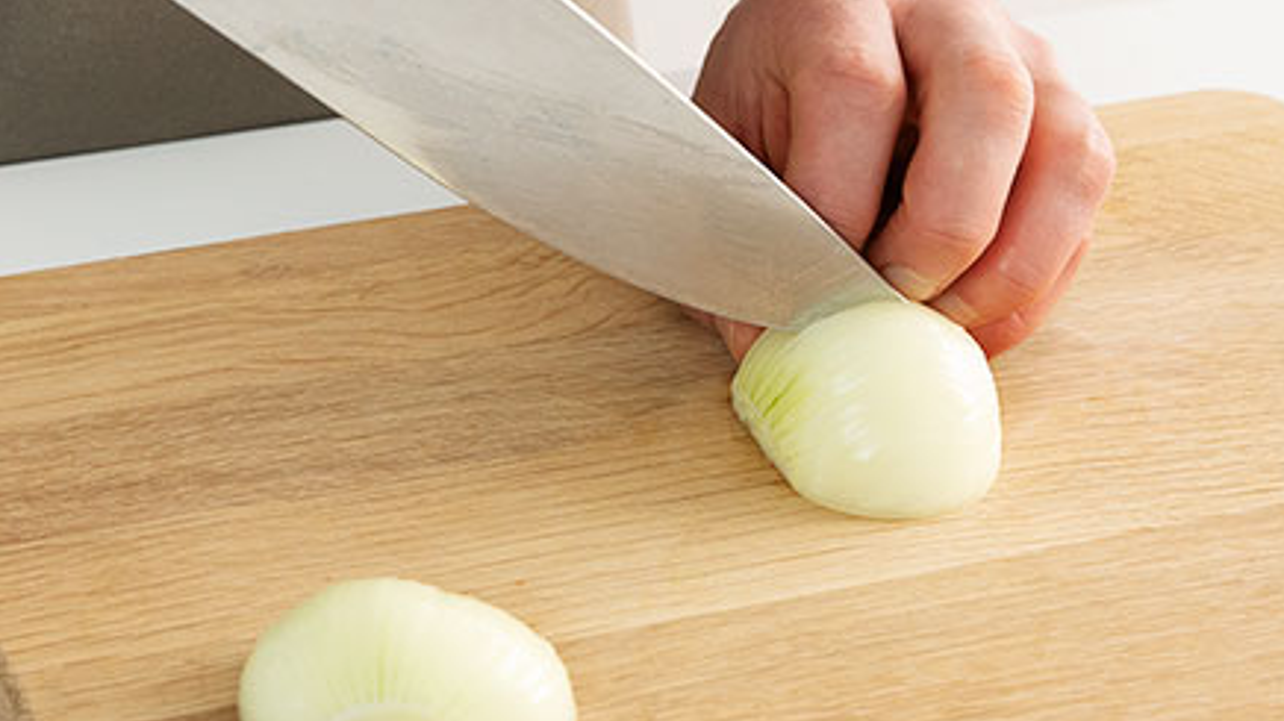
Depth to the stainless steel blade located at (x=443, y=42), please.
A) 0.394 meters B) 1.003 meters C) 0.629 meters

B

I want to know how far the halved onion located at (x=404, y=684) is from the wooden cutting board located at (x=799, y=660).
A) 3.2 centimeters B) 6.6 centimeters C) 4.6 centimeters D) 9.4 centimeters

D

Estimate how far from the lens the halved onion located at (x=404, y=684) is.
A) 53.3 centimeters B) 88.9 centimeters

B

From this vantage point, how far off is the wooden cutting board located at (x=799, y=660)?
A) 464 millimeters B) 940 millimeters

B

